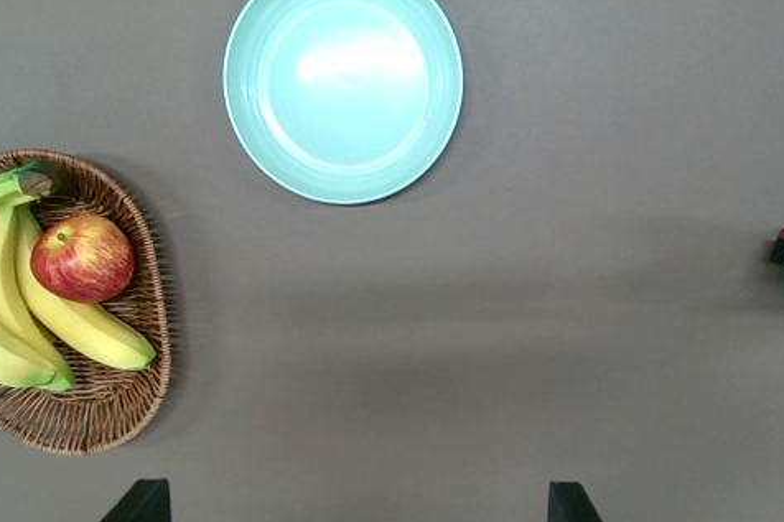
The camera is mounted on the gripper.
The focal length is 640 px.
Assuming grippers parked at each side edge of the image and the closer one picks things up, will the right gripper pick up the red-yellow apple?

no

Which vertical line of a 3x3 composition grid lies farther from the red-yellow apple: right or left?

right

Could the robot's hand more easily wrap fully around the pale mint plate at [343, 65] than around the red-yellow apple?

no

